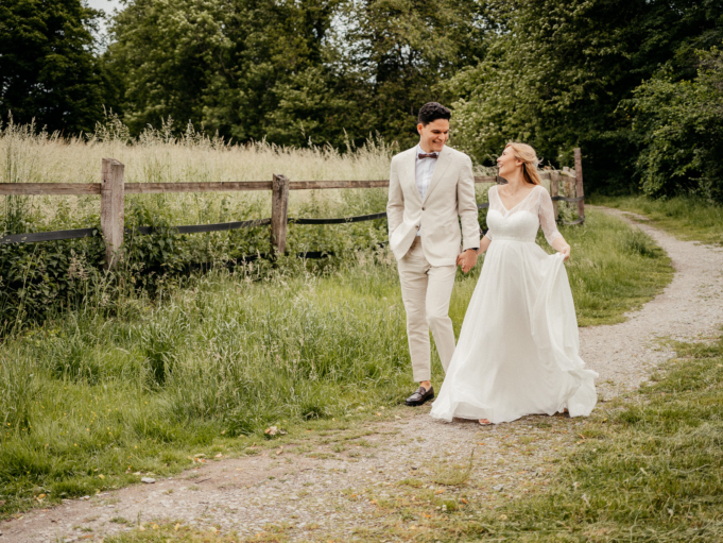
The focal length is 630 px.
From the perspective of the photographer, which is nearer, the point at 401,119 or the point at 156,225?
the point at 156,225

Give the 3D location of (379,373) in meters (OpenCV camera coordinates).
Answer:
(0.16, 0.93, 5.75)

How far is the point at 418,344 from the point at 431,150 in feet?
5.10

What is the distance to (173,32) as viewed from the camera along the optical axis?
112ft

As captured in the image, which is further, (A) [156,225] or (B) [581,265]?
(B) [581,265]

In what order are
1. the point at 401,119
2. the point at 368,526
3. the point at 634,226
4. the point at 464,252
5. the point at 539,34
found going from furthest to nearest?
1. the point at 401,119
2. the point at 539,34
3. the point at 634,226
4. the point at 464,252
5. the point at 368,526

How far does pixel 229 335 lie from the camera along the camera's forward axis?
5.70 metres

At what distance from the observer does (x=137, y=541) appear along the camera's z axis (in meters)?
2.97

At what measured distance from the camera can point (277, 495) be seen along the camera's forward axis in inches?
139

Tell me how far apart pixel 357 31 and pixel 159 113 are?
40.6ft

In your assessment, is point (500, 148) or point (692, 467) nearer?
point (692, 467)

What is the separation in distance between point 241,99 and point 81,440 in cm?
3278

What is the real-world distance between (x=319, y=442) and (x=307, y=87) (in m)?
30.1

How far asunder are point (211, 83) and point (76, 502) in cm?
3497

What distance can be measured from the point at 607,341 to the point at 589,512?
416 cm

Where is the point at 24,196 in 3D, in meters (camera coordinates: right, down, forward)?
(-3.77, -0.84, 6.99)

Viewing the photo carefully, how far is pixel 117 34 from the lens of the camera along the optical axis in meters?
44.1

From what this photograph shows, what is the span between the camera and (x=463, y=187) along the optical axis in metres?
4.96

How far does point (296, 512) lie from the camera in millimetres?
3310

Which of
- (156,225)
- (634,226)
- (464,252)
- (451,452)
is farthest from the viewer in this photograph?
(634,226)

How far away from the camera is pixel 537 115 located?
82.3 feet

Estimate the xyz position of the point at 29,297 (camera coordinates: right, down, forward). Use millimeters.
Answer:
(-3354, 257, 6304)

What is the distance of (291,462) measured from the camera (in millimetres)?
4030
